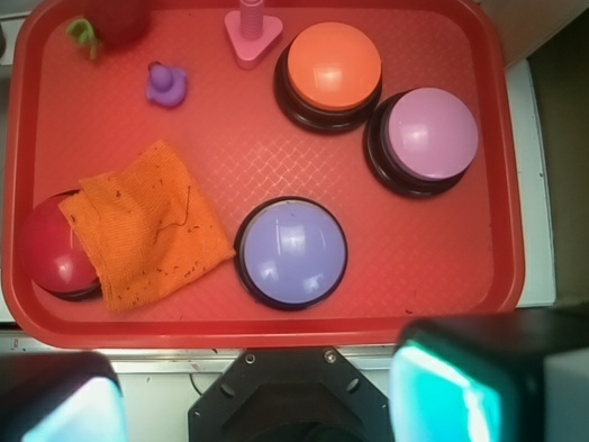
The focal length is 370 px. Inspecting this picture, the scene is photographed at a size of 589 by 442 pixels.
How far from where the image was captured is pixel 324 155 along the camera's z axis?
1.005ft

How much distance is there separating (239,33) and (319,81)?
0.083 metres

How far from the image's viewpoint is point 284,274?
0.822ft

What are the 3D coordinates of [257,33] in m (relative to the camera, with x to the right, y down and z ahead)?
(-0.028, -0.148, 0.293)

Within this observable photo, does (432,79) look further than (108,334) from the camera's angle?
Yes

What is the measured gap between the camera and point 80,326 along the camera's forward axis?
263 mm

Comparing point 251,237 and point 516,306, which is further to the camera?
point 516,306

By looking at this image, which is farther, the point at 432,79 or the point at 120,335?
the point at 432,79

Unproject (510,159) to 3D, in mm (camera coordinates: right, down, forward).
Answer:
(176, -50, 310)

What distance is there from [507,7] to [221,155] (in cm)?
26.4

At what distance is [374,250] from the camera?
300 millimetres

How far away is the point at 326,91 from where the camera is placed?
0.276 metres

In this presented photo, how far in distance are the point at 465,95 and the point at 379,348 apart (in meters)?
0.227

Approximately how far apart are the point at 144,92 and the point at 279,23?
0.402 feet

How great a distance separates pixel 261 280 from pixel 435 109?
17.6cm

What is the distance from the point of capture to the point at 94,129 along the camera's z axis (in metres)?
0.291

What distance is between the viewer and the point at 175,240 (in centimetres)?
26.8

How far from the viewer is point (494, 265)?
310 millimetres

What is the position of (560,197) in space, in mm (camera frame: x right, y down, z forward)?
(225, -20, 317)

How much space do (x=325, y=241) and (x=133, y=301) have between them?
0.475ft

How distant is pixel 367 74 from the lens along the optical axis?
278 millimetres
